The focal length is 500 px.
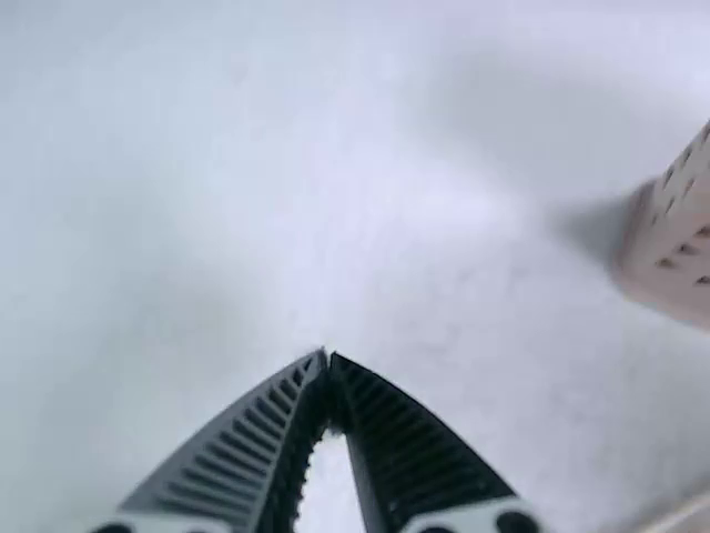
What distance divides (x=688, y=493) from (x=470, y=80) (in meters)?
0.21

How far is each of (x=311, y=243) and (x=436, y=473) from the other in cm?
15.8

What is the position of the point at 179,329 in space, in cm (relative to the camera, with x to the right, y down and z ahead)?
(-7.5, 3.1, 22.9)

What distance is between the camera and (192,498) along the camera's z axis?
0.09m

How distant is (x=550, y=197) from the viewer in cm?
23.9

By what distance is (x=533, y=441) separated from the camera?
0.669 ft

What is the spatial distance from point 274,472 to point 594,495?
0.528 ft

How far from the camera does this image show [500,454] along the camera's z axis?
0.20m

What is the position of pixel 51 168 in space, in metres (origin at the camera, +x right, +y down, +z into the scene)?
(-0.153, -0.048, 0.266)

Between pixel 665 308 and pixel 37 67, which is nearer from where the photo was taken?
pixel 665 308

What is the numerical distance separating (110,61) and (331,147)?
0.470 feet

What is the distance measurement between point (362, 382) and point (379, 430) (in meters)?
0.02

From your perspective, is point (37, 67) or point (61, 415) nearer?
point (61, 415)

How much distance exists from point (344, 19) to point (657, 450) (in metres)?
0.26

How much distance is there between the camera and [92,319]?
0.768 ft

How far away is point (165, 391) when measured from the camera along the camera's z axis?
0.22 metres

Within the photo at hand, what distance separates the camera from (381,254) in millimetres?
235

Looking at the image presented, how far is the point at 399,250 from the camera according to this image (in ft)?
0.77

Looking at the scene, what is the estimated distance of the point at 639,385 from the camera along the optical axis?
0.21 m

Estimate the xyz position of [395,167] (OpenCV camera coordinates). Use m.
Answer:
(0.026, -0.047, 0.252)
